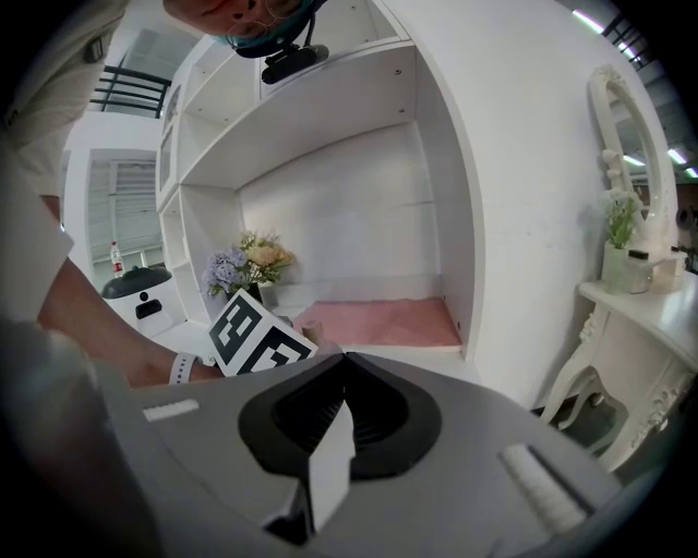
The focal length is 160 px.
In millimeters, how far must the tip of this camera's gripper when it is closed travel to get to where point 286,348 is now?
52

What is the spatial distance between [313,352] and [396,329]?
229 mm

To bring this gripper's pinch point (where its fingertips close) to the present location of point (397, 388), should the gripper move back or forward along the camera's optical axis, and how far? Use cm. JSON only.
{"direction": "back", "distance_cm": 4.2}

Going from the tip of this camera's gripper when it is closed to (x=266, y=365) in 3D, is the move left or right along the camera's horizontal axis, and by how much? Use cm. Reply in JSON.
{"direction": "left", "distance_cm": 5.9}

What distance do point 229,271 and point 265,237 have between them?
27.2 cm

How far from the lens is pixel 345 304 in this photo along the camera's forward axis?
499 mm

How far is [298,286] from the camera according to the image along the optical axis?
0.57 metres

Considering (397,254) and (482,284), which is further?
(397,254)

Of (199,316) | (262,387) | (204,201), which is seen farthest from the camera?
(199,316)

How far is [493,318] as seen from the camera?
0.38 metres

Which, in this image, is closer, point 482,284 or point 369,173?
point 482,284

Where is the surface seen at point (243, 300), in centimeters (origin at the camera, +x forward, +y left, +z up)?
(13.9, 9.8, -2.2)

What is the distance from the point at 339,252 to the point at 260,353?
0.41 metres

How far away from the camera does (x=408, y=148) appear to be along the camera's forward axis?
0.36m

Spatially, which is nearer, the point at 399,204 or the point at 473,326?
the point at 473,326

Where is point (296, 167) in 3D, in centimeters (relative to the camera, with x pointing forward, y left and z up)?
(47.1, 17.1, 36.0)

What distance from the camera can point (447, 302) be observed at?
35.1cm

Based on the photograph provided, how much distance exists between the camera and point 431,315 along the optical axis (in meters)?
0.35

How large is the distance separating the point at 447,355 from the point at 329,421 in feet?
0.80

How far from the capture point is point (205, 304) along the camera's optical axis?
0.45 m

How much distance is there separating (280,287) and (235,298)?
48.1 cm

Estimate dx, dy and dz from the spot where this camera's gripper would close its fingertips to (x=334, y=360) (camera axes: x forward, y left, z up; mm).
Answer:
(-8, 2, 0)

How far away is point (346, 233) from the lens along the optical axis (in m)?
0.48

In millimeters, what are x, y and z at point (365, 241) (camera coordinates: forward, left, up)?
(468, -51, 102)

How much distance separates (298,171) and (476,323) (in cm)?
60.4

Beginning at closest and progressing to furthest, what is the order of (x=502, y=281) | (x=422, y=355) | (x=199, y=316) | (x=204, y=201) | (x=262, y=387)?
(x=262, y=387) < (x=422, y=355) < (x=502, y=281) < (x=204, y=201) < (x=199, y=316)

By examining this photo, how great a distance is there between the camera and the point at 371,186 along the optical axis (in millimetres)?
421
